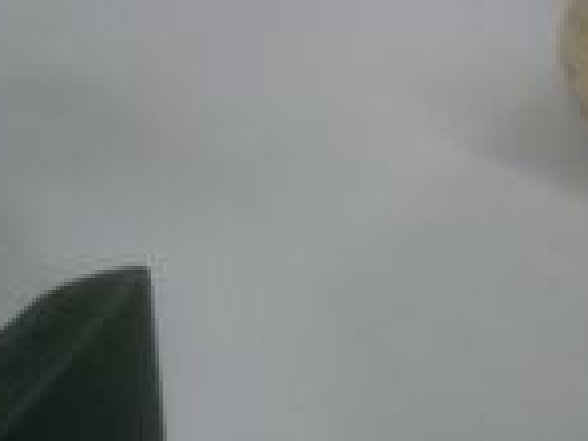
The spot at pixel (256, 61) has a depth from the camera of 353 millimetres.
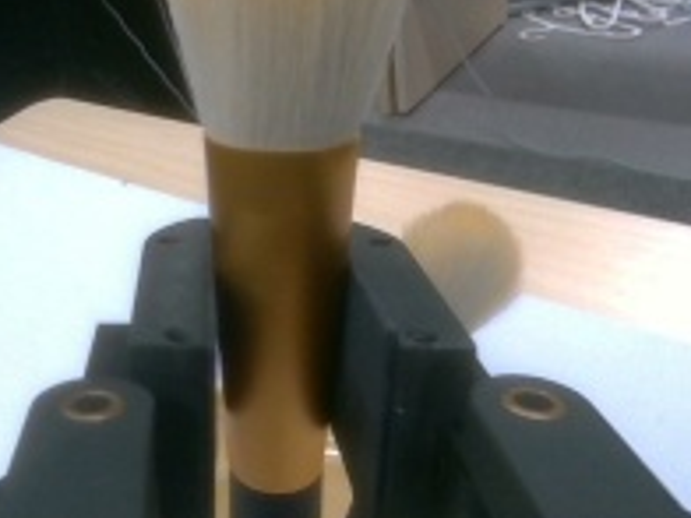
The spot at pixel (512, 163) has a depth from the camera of 1745 millimetres.
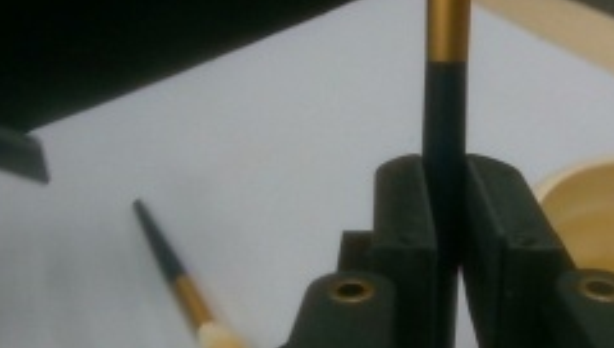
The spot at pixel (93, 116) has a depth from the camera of 538 millimetres.
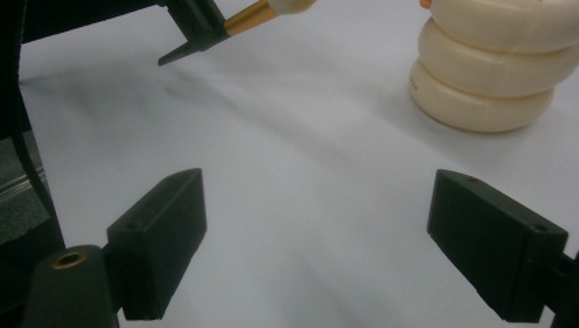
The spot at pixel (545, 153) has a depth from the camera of 213 millimetres.
